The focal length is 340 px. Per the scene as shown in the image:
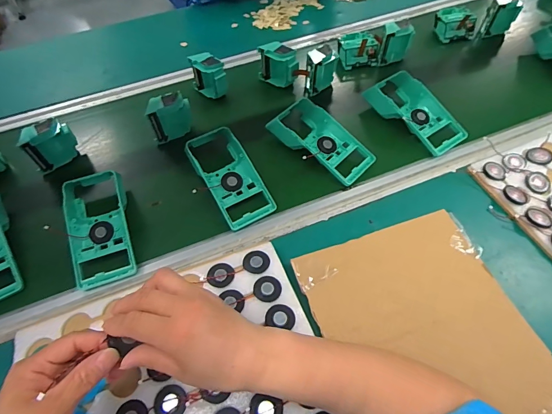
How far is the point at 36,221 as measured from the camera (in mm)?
557

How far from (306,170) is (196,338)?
39.8 centimetres

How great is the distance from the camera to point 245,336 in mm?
268

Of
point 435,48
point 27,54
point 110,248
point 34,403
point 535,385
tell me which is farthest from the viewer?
point 27,54

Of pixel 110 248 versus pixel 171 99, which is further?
pixel 171 99

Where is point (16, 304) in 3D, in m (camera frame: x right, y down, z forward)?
(-0.371, 0.139, 0.468)

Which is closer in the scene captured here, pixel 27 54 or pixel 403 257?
pixel 403 257

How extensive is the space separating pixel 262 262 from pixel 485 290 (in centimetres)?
29.9

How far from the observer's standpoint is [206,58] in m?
0.675

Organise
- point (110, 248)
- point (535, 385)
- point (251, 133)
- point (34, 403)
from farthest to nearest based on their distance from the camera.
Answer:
1. point (251, 133)
2. point (110, 248)
3. point (535, 385)
4. point (34, 403)

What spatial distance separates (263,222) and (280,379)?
286 millimetres

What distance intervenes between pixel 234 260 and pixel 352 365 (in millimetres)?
203

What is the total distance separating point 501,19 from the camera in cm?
80.7

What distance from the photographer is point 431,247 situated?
49.8cm

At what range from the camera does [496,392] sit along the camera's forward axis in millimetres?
405

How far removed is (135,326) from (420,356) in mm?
351

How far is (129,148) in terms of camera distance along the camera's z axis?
26.32 inches

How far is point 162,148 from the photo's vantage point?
657 millimetres

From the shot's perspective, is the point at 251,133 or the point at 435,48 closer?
the point at 251,133

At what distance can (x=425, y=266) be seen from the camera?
486 mm

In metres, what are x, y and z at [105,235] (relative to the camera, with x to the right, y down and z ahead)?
(-0.258, 0.043, 0.501)

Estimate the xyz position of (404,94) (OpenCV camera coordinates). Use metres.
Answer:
(0.255, -0.224, 0.688)

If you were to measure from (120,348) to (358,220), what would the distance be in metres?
0.371
